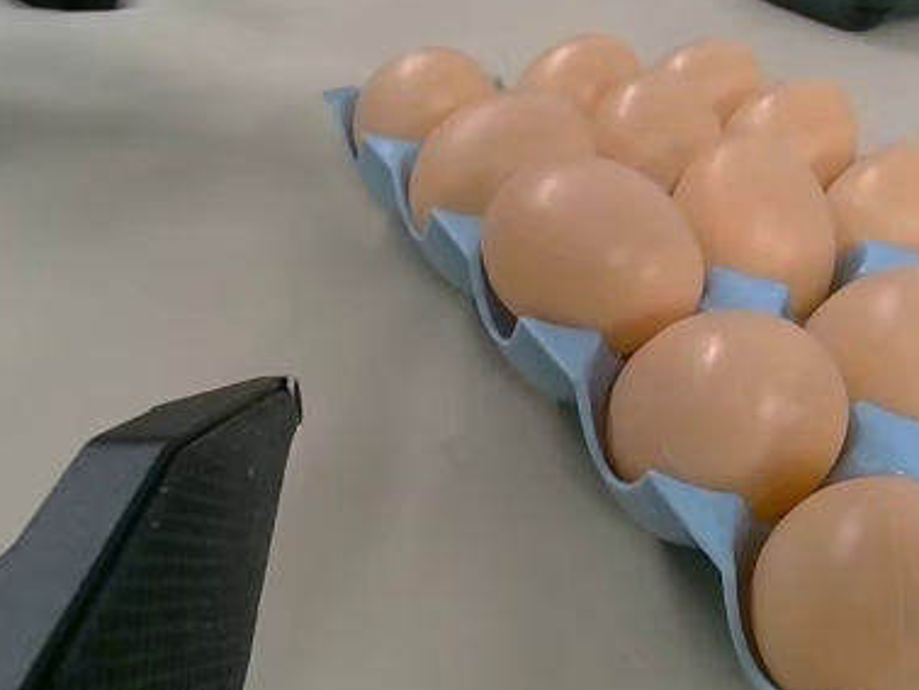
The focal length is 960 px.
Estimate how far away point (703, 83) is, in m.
0.318
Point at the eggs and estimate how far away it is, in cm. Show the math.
Position in the image: (730, 411)
Opposite edges: (620, 371), (842, 442)
Apparent size = √((842 − 620)² + (442 − 371)²) = 233 px
True size ≈ 4.4 cm
Depth = focal length × true size ÷ apparent size = 960 × 4.4 ÷ 233 = 18.1 cm
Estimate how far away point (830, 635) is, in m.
0.151
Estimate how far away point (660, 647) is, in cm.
17.9
